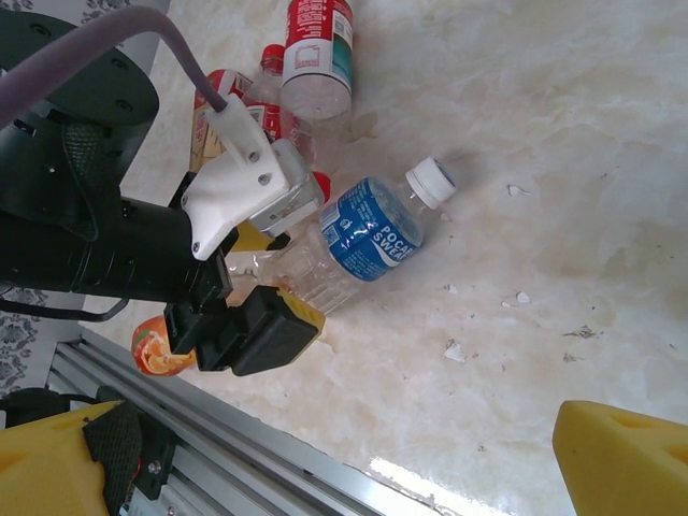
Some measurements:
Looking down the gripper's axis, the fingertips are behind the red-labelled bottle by thirty-three centimetres.
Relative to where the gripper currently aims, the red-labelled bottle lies two centimetres left and eight centimetres up.
